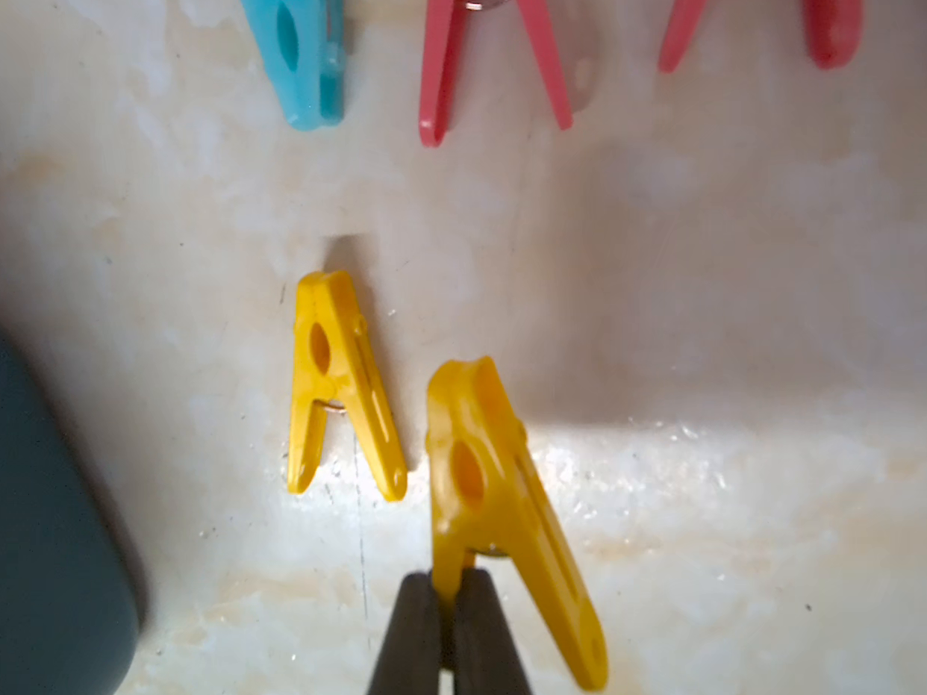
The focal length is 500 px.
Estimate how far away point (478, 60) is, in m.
0.10
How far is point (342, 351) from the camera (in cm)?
11.5
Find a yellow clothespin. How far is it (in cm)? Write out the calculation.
Position in the image: (495, 498)
Endpoints: (433, 562), (555, 514)
Size in pixels = √((555 - 433)² + (562 - 514)²) = 131 px
Physical size ≈ 2.2 cm
Depth = focal length × physical size / size in pixels = 500 × 2.2 / 131 = 8.4 cm
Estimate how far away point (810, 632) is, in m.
0.12
